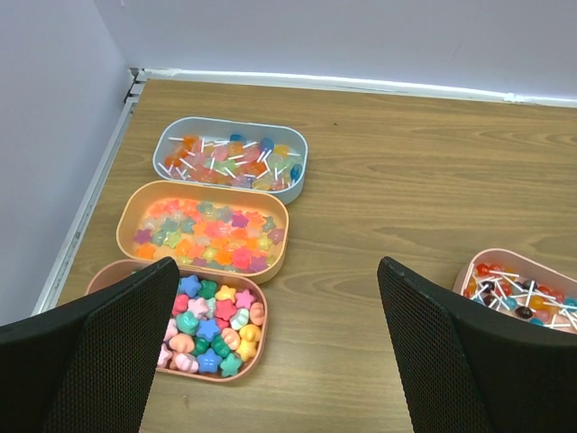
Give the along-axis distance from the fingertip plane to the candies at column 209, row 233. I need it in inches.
7.0
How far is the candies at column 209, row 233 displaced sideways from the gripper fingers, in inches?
left 3.5
